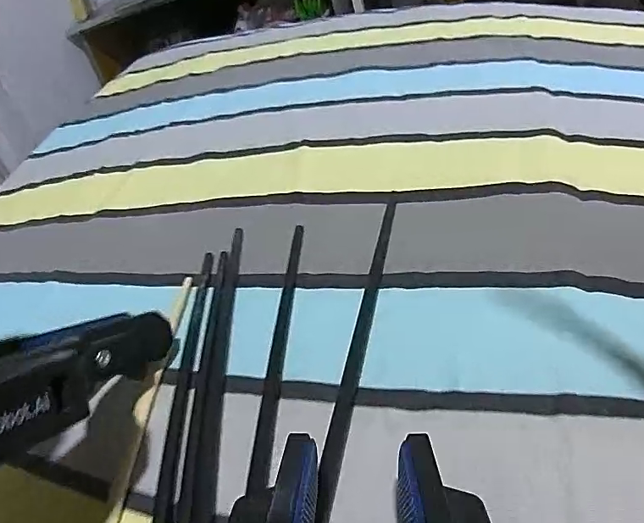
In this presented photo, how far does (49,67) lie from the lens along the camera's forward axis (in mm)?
1156

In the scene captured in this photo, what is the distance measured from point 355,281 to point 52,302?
0.545 feet

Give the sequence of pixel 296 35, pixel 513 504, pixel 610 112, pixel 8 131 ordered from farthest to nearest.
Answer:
pixel 8 131 → pixel 296 35 → pixel 610 112 → pixel 513 504

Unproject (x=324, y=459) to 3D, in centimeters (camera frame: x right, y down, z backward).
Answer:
(0.0, 6.1, -15.2)

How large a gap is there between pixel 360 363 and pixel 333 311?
2.7cm

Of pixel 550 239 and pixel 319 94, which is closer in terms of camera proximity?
pixel 550 239

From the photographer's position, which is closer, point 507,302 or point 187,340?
point 507,302

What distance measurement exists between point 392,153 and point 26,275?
0.737ft

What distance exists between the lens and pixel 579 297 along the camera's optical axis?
6.72 inches

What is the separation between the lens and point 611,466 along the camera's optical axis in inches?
4.89

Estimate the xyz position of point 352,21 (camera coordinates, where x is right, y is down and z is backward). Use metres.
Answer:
(0.026, -0.229, -0.459)

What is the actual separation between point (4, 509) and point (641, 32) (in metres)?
0.510

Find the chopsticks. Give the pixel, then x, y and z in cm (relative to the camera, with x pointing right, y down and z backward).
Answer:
(273, 346), at (-1.8, 3.1, -19.2)

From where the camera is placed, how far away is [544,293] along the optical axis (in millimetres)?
176

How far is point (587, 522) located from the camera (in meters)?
0.115

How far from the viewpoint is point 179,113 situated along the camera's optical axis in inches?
15.29

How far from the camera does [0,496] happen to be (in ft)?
0.564

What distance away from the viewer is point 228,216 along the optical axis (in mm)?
262
